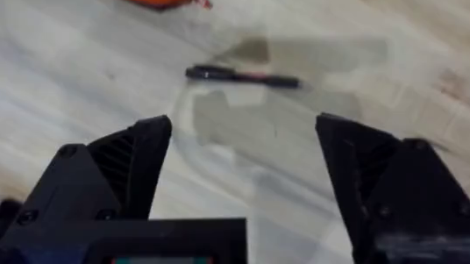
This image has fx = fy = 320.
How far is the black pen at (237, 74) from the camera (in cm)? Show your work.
Actual size ≈ 12.8 cm
Edge pixels: (186, 70), (300, 81)
Apparent size = √((300 − 186)² + (81 − 70)²) = 115 px
Depth = focal length × actual size / apparent size = 320 × 12.8 / 115 = 35.6 cm
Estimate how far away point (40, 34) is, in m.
0.360
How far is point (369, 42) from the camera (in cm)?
36.2
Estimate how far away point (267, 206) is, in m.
0.395
